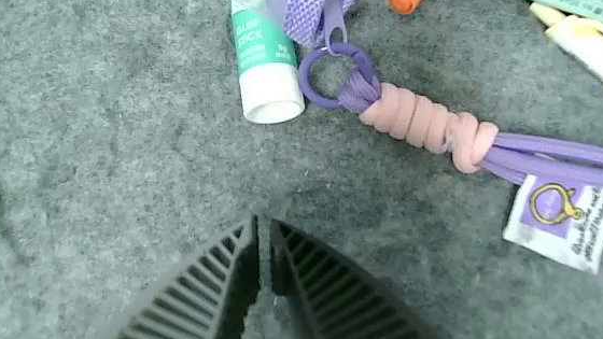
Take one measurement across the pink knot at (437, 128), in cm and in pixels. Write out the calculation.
Physical span ~ 3.7 cm
Edges: (379, 99), (486, 152)
Span in the image = sqrt((486 - 379)**2 + (152 - 99)**2) = 119 px
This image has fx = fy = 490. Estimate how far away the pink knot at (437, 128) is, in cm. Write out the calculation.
Distance = focal length * physical span / span in the image = 490 * 3.7 / 119 = 15.2 cm
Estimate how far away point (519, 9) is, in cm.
17.7
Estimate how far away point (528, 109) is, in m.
0.166
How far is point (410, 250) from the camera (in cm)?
15.4
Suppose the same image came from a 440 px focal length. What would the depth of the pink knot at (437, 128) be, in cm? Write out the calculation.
Distance = focal length * physical span / span in the image = 440 * 3.7 / 119 = 13.7 cm
